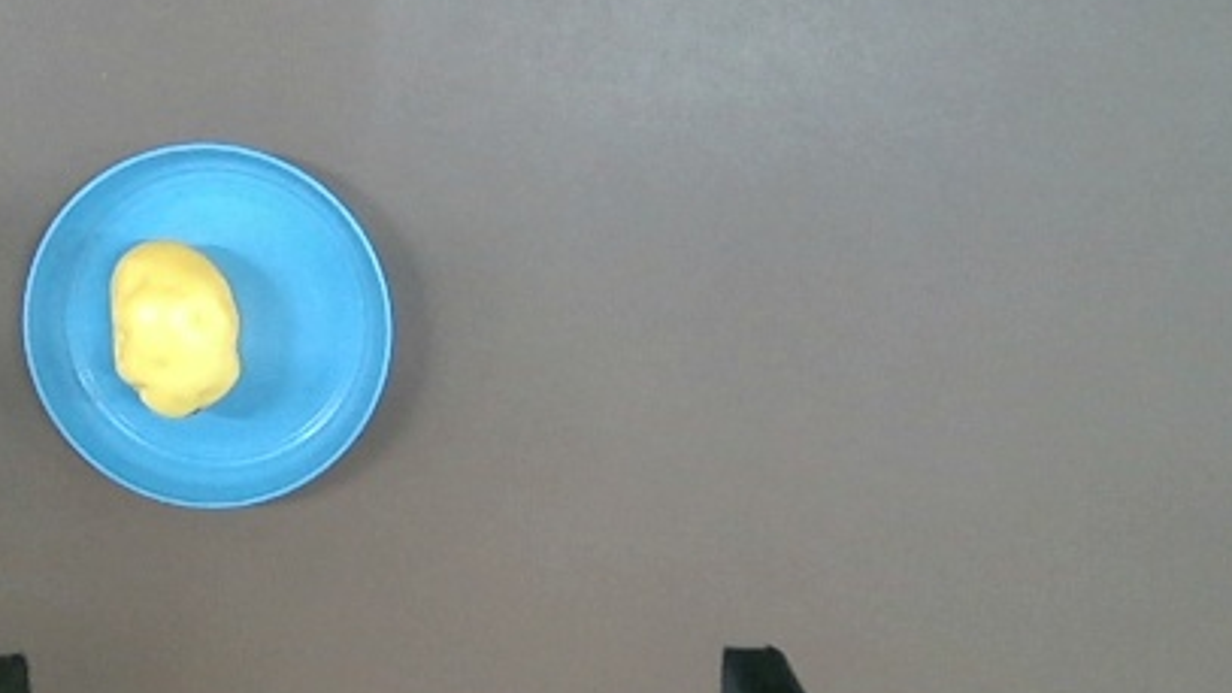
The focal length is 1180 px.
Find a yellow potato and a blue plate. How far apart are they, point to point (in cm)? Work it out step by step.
Yellow potato: at (177, 316), depth ≈ 58.9 cm
Blue plate: at (298, 258), depth ≈ 63.0 cm
Gap across the image ≈ 6.2 cm
Depth gap = 63.0 − 58.9 = 4.1 cm
Total distance = √(gap across the image² + depth gap²) = √(6.2² + 4.1²) = 7.4 cm
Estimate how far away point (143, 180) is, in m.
0.623
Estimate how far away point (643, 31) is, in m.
0.622
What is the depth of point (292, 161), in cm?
63.2
